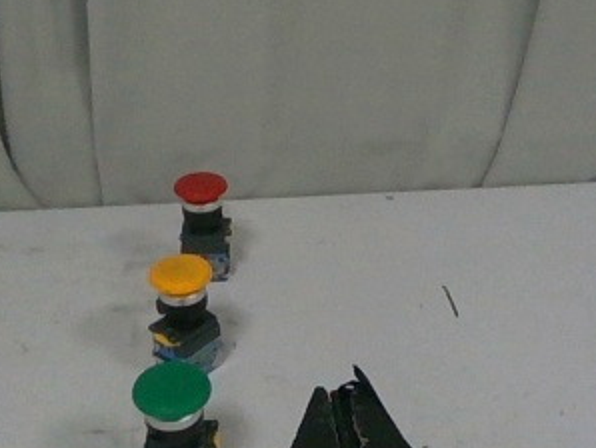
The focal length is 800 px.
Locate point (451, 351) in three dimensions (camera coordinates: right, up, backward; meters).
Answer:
(0.099, -0.083, -0.528)

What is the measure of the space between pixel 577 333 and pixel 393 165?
0.216 metres

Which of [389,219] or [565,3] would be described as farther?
[389,219]

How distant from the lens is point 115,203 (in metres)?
0.685

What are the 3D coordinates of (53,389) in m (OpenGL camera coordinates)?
(-0.154, -0.103, -0.489)

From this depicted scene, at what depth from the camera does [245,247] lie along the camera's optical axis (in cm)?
63.2

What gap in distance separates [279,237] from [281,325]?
0.114 meters

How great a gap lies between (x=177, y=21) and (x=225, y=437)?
11.91 inches

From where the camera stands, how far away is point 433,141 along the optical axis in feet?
2.224

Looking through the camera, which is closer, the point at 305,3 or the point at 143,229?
the point at 305,3

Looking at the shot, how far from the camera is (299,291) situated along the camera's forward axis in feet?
1.910

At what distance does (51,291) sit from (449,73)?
0.351 meters

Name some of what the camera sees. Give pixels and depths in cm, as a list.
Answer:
- green button (175, 435): 37.8 cm
- red button (201, 219): 56.2 cm
- yellow button (185, 303): 46.3 cm

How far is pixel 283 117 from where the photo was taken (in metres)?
0.644

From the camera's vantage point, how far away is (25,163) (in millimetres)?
643

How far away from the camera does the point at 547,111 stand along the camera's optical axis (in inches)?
26.20

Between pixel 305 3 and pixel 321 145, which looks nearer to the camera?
pixel 305 3

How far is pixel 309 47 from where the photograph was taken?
23.92 inches
